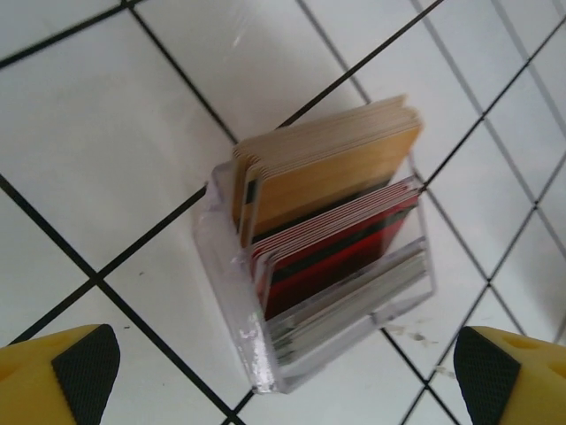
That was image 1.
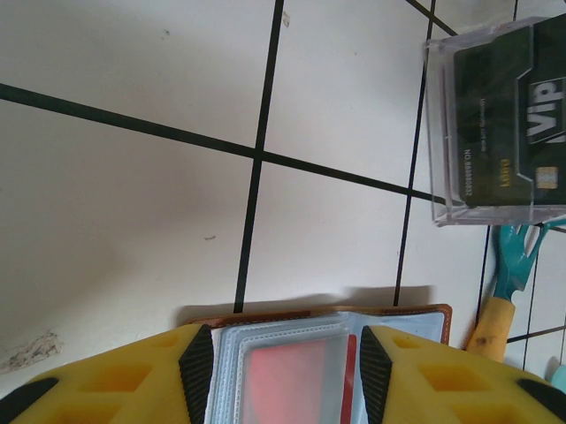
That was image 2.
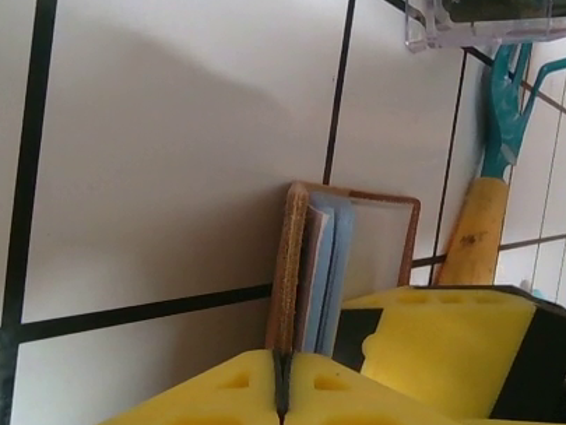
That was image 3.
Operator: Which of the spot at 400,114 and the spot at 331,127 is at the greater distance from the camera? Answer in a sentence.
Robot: Between the spot at 400,114 and the spot at 331,127, the one lying at greater depth is the spot at 400,114.
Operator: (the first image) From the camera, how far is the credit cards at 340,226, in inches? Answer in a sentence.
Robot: The credit cards at 340,226 appears at a camera distance of 6.0 inches.
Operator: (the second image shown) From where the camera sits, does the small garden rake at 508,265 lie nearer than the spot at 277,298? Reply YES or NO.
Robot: NO.
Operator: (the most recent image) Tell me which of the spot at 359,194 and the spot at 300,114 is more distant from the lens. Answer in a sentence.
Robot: Looking at the spot at 359,194 and the spot at 300,114, the one further back is the spot at 359,194.
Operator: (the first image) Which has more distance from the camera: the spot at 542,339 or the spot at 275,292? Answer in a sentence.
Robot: Of the spot at 275,292 and the spot at 542,339, the more remote from the camera is the spot at 542,339.
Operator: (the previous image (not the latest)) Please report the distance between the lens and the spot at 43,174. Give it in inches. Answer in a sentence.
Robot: In camera coordinates, the spot at 43,174 has a depth of 3.8 inches.
